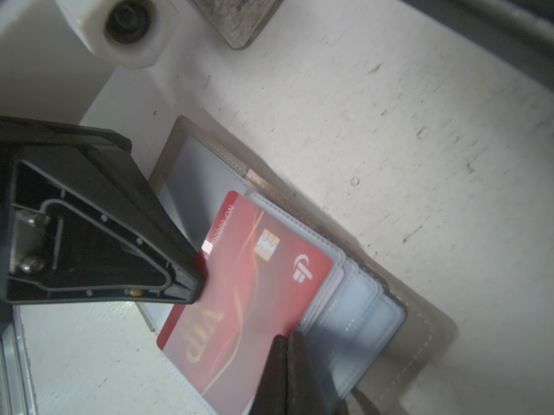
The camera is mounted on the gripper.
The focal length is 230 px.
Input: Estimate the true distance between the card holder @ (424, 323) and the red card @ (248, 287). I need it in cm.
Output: Around 6.6 cm
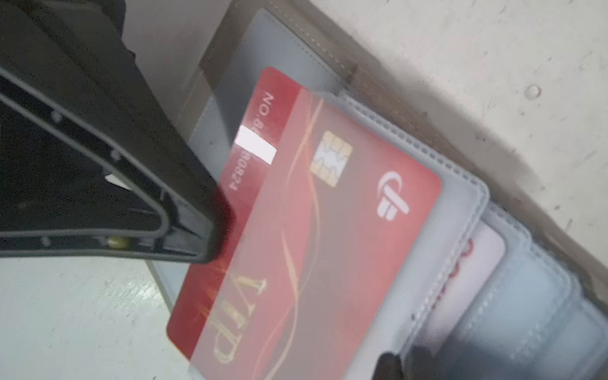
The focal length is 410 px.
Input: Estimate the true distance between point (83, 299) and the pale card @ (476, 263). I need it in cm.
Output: Around 17.7 cm
